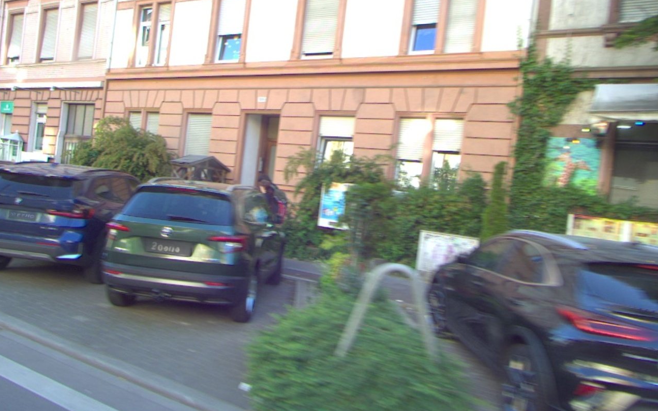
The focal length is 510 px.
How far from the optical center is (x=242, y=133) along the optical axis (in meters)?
15.1

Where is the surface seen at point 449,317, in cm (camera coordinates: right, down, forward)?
(141, 127, 610)

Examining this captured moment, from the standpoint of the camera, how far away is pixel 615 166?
35.2 feet

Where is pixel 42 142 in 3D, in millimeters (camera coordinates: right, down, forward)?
(-12001, -2520, 20763)

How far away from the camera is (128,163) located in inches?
576

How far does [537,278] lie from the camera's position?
431cm

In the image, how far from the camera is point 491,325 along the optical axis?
6548mm

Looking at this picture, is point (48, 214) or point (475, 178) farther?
point (475, 178)

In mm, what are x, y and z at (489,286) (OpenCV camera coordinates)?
(1518, 744, 4931)

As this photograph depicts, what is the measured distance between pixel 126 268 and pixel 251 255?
1.38 m

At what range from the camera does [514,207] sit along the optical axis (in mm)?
11313

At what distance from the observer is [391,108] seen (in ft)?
42.0

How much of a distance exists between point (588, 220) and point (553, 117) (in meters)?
2.20

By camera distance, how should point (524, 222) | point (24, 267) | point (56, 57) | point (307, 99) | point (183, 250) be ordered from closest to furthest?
point (183, 250) < point (24, 267) < point (524, 222) < point (307, 99) < point (56, 57)

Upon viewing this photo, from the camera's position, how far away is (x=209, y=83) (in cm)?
1574

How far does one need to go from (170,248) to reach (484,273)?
10.9 ft

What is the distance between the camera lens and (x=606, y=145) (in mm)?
10622

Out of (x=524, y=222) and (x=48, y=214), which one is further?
(x=524, y=222)

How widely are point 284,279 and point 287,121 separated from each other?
20.5ft

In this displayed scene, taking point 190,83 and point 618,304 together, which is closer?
point 618,304

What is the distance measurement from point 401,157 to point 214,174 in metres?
5.79

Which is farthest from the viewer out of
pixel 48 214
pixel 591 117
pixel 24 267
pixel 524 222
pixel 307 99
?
pixel 307 99

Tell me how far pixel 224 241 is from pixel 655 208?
355 inches
